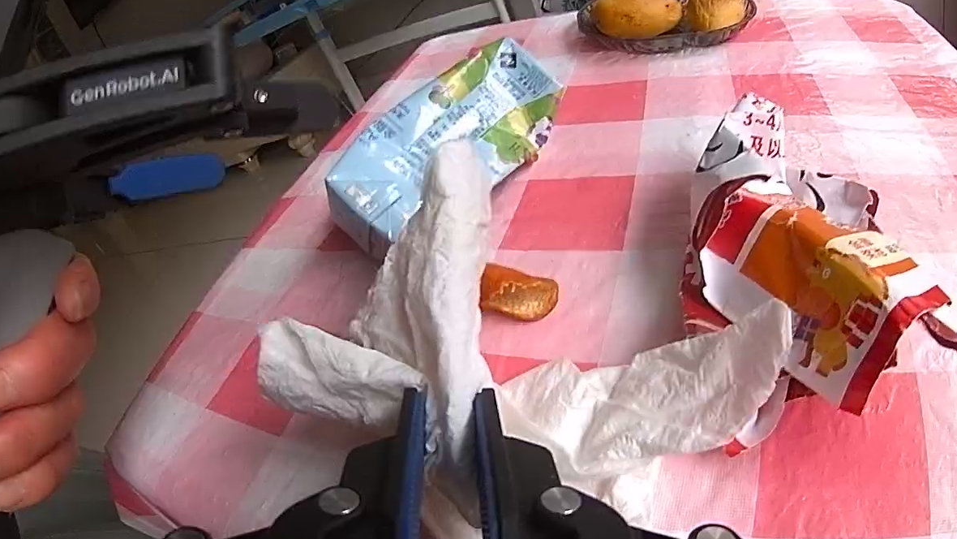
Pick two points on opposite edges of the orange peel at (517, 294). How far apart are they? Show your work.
Actual span ~ 1.8 cm
Opposite edges: (511, 319), (524, 272)
Apparent span = sqrt((524 - 511)**2 + (319 - 272)**2) = 49 px
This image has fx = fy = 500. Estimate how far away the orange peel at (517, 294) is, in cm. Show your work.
Distance = focal length * actual span / apparent span = 500 * 1.8 / 49 = 18.4 cm
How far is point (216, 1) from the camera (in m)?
1.57
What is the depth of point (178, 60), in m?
0.10
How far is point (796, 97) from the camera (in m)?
0.22
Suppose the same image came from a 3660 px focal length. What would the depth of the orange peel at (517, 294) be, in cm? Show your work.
Distance = focal length * actual span / apparent span = 3660 * 1.8 / 49 = 134.4 cm
